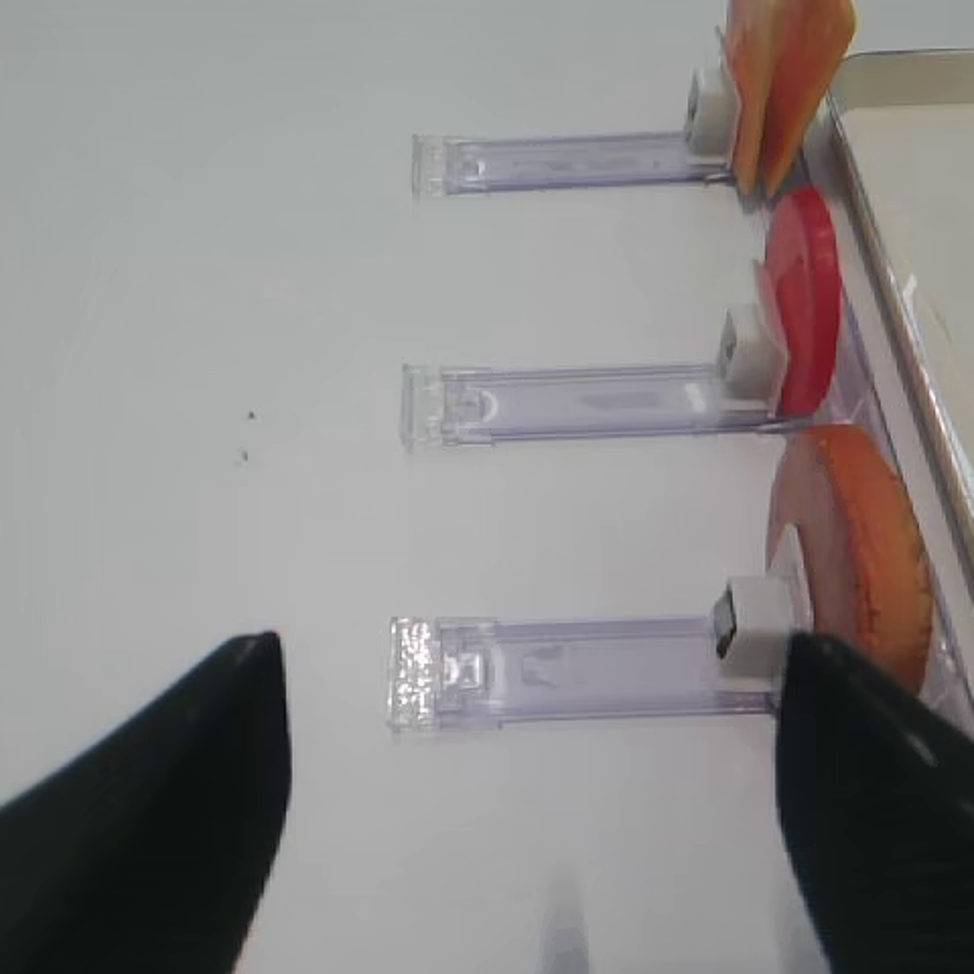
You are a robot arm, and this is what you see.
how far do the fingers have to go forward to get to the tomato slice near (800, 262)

24.3 centimeters.

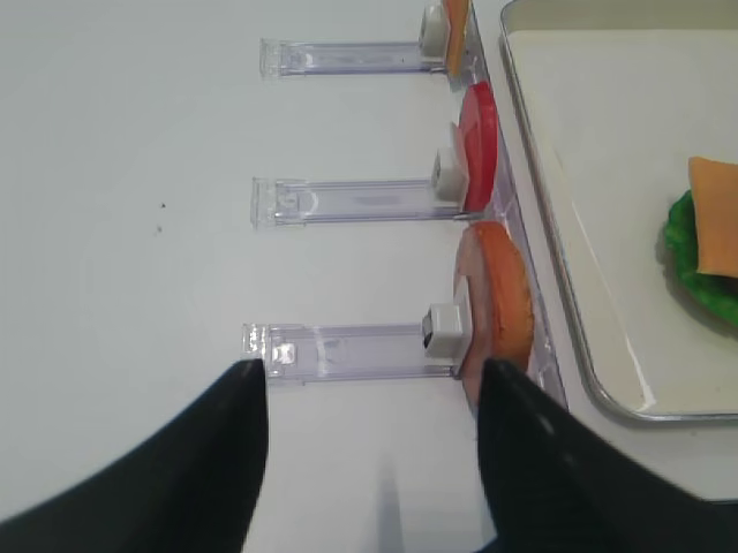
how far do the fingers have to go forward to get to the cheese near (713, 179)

23.9 centimeters.

